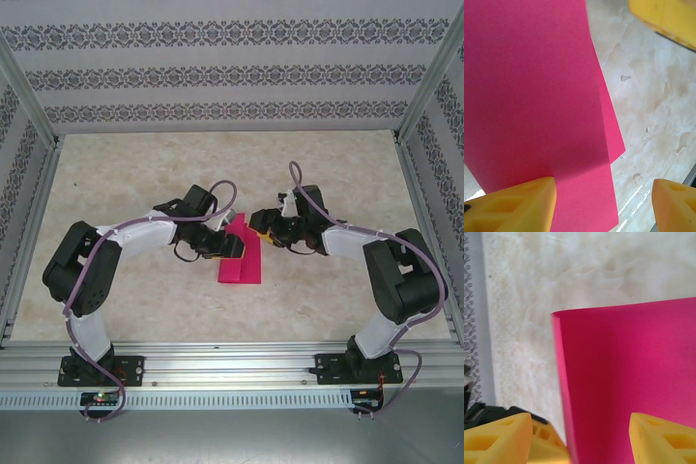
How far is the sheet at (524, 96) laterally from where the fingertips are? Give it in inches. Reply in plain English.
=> I need to move sideways to line up with the sheet at (524, 96), and the move is 1.2 in left.
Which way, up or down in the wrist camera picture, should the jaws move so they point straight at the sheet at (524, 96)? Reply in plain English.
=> In image space, the end effector points at the sheet at (524, 96) after moving up.
